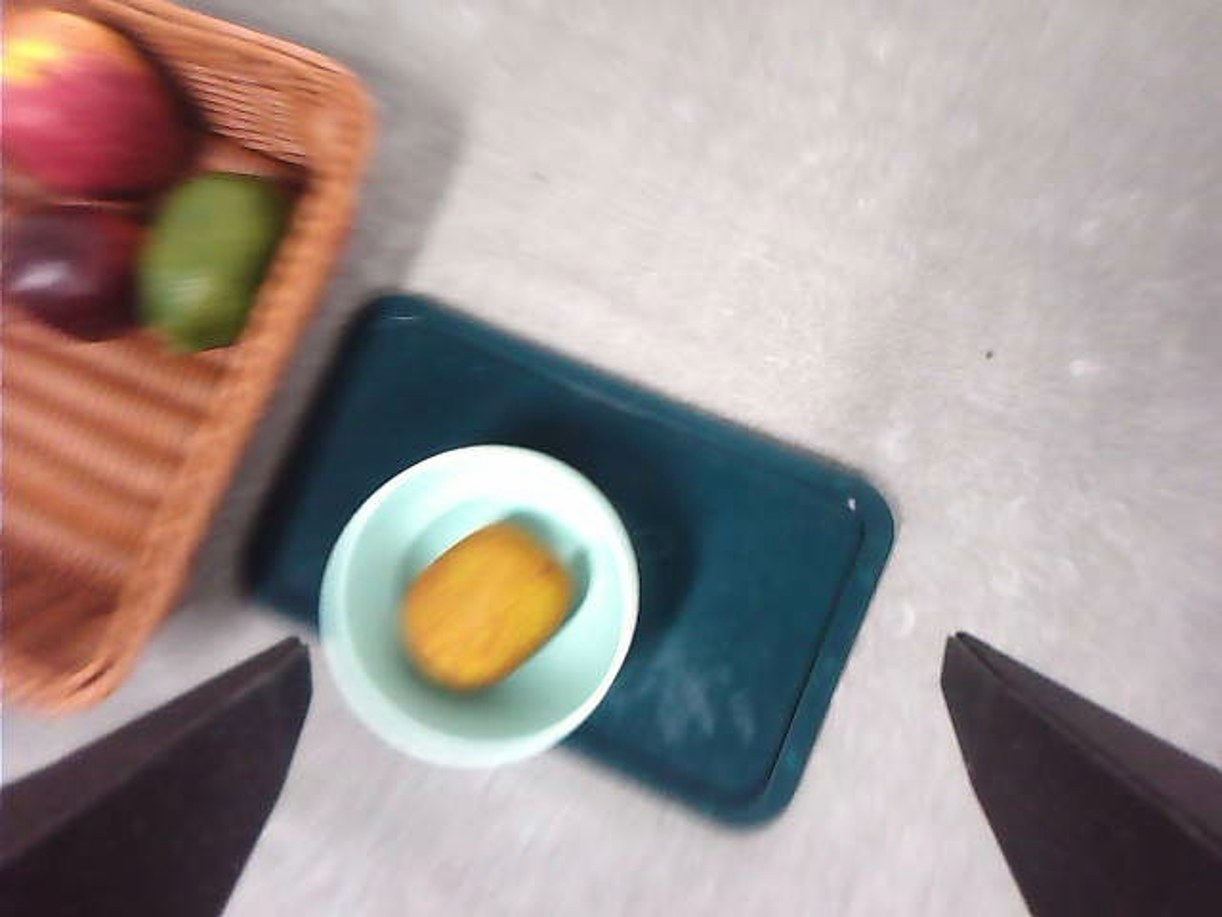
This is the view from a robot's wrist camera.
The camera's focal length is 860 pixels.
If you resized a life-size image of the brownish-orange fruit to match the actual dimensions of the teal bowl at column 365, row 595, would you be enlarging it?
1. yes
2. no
1
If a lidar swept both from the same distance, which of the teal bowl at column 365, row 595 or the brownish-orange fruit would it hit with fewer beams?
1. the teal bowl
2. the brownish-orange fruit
2
